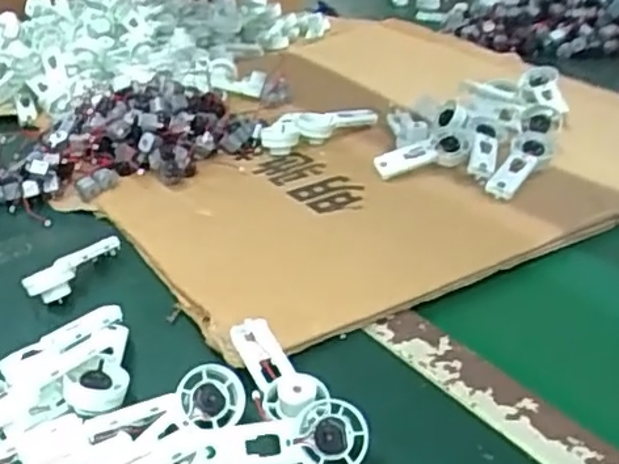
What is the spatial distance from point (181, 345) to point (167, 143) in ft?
0.95

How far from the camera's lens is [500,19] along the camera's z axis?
106.8 centimetres

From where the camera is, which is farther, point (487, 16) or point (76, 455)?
point (487, 16)

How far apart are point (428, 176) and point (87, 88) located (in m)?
0.43

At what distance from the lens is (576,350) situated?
21.65 inches

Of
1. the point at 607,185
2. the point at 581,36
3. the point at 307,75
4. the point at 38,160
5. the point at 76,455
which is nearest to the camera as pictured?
the point at 76,455

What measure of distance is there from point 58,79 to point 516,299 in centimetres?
69.7

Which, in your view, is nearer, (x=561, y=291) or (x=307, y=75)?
(x=561, y=291)

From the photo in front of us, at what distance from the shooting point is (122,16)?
1090 mm

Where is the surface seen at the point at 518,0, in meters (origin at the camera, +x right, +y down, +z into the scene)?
(0.299, -0.331, 1.112)

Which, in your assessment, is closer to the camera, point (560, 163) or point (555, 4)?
point (560, 163)

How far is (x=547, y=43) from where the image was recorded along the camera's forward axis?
3.422 feet

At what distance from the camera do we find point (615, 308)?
56.8 centimetres

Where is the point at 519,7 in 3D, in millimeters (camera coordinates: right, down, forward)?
(297, -318, 1099)

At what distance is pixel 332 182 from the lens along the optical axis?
0.74 m

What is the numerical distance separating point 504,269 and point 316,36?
0.66 metres

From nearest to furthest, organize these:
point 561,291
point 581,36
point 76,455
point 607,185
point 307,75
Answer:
point 76,455, point 561,291, point 607,185, point 307,75, point 581,36

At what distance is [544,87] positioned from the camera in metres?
0.82

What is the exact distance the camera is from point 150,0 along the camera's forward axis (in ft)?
3.71

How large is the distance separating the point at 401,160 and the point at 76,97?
1.335ft

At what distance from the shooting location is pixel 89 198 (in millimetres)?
780

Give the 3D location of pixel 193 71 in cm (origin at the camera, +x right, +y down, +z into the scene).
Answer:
(-14.7, -20.4, 97.0)

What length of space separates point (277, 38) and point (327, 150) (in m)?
0.40
